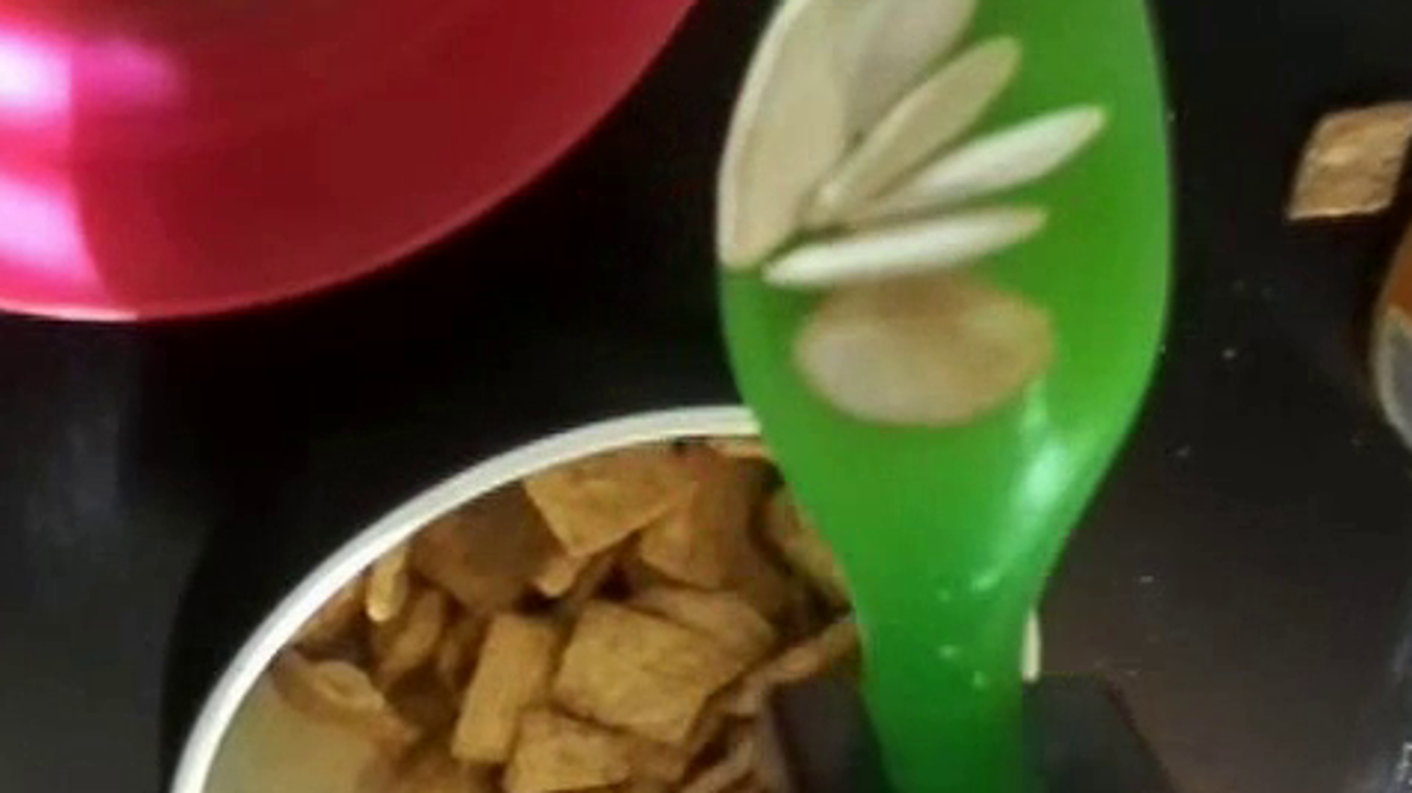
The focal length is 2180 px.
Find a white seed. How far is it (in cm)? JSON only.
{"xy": [896, 250], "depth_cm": 15.3}
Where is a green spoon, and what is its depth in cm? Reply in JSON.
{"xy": [949, 117], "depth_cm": 15.3}
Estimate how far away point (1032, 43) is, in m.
0.152
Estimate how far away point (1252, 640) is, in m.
0.405
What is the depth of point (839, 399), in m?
0.154
